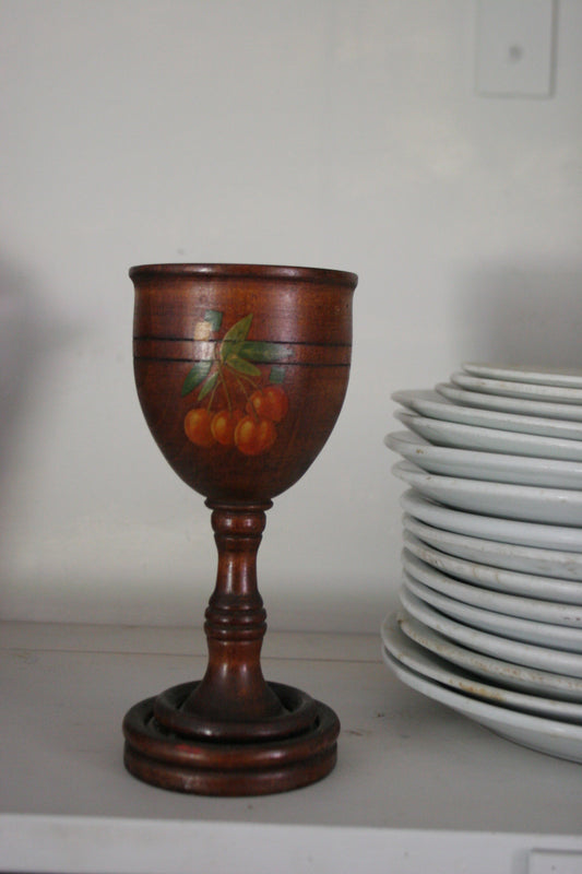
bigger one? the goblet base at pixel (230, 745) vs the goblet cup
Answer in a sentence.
Physically, out of the goblet cup and the goblet base at pixel (230, 745), the larger is the goblet cup.
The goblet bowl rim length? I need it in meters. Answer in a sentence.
At its longest, the goblet bowl rim measures roughly 0.10m.
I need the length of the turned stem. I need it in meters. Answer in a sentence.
The estimate for the length of the turned stem is 0.10m.
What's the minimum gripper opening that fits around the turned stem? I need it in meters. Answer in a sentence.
To fit around the turned stem, the fingers should spread 0.03m.
